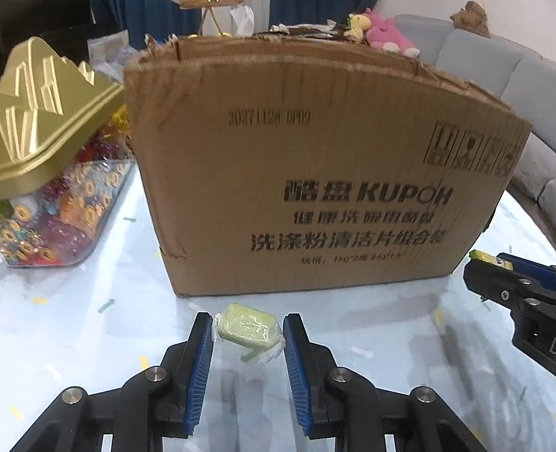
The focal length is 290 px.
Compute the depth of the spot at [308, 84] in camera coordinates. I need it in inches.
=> 4.0 inches.
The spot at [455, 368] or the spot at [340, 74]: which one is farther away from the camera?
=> The spot at [455, 368].
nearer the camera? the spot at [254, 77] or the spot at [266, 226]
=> The spot at [254, 77].
